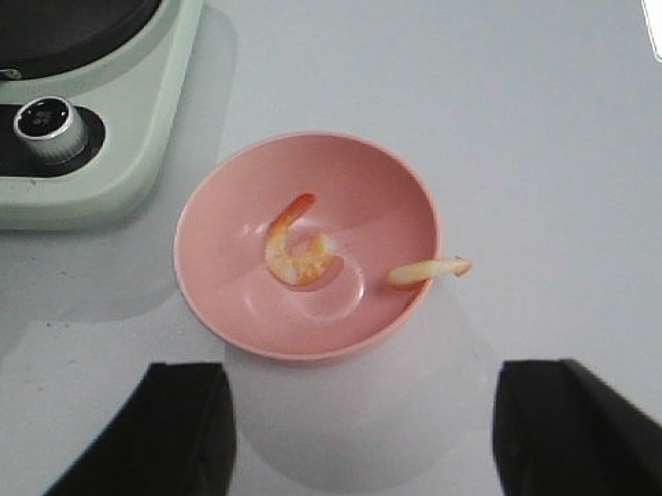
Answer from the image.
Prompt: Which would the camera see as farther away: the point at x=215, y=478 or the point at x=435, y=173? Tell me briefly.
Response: The point at x=435, y=173 lies farther out.

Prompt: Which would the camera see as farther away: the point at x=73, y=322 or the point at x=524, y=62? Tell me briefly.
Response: The point at x=524, y=62 lies farther out.

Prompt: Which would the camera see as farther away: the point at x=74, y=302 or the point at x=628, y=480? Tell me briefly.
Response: The point at x=74, y=302 lies farther out.

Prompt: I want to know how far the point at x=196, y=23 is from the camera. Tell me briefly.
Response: Maybe 448mm.

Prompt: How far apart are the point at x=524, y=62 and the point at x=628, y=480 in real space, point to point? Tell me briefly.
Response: Around 431mm.

